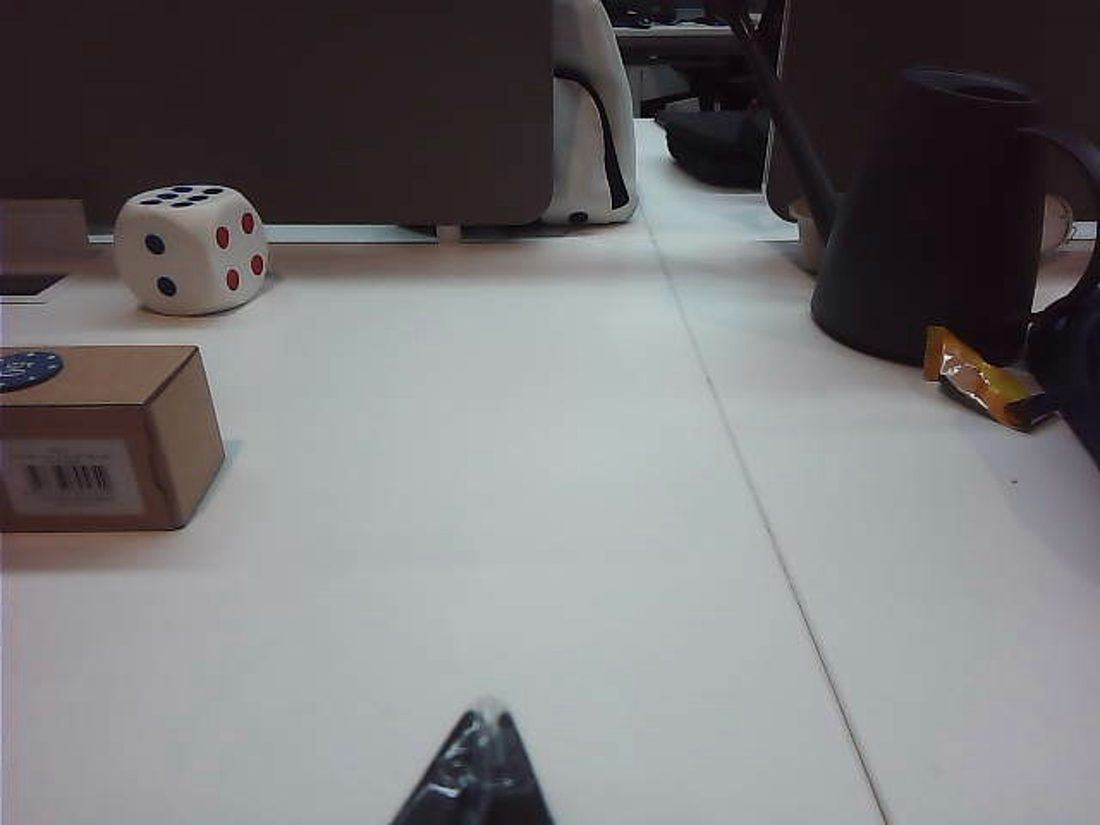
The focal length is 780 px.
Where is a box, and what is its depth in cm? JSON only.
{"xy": [112, 442], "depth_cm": 34.7}
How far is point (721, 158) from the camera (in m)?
0.927
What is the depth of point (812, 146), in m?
0.622
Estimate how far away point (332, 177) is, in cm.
71.0
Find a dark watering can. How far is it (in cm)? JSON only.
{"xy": [934, 232], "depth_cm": 48.8}
